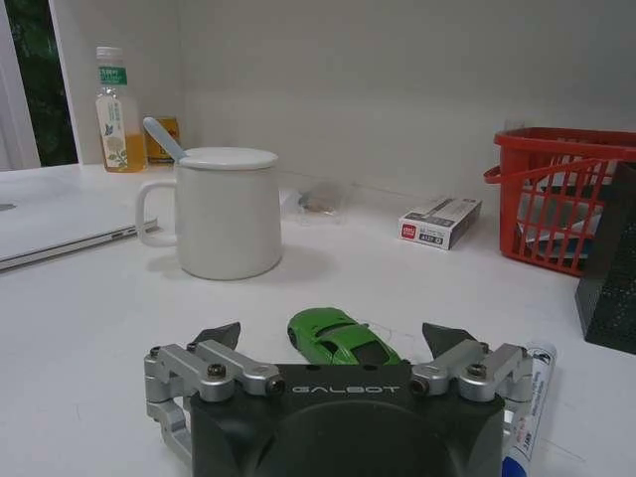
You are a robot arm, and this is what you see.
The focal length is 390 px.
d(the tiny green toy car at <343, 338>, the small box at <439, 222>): 24 cm
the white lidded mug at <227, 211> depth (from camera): 29 cm
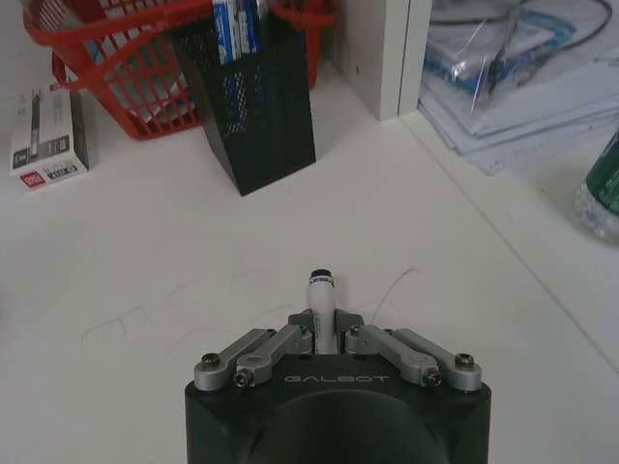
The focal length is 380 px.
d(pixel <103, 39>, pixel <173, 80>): 6 cm
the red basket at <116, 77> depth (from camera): 30 cm
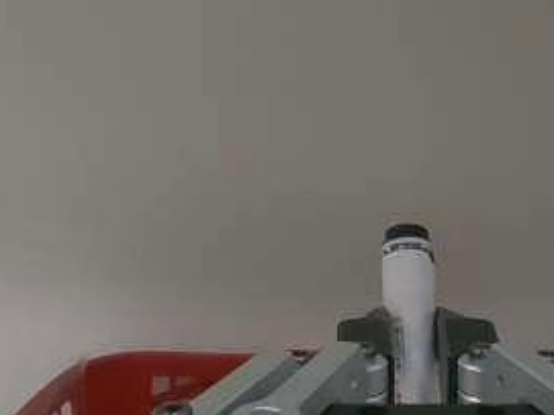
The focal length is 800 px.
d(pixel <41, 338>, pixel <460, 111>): 23 cm
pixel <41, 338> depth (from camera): 40 cm
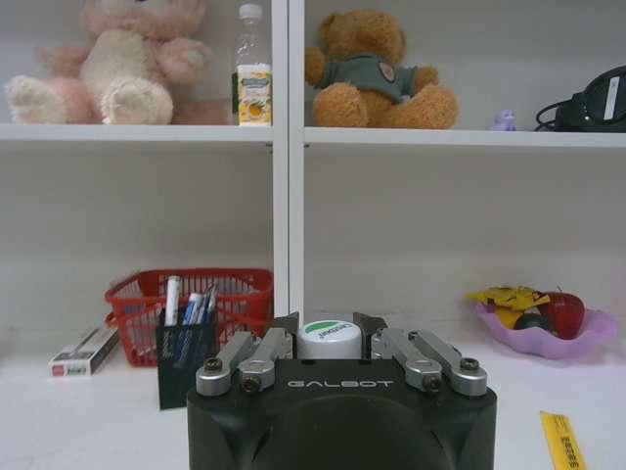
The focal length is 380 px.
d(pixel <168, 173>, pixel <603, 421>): 72 cm
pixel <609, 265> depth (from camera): 78 cm
